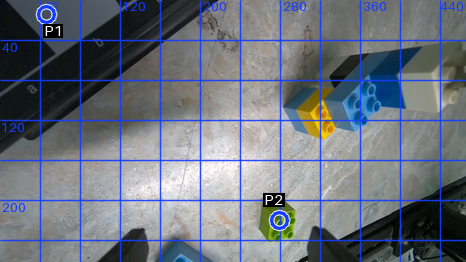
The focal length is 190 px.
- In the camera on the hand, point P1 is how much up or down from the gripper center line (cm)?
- 9.3cm up in the tool frame.
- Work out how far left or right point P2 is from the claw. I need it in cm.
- 5.6cm right.
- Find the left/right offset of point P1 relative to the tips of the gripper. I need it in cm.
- Approximately 8.7cm left.
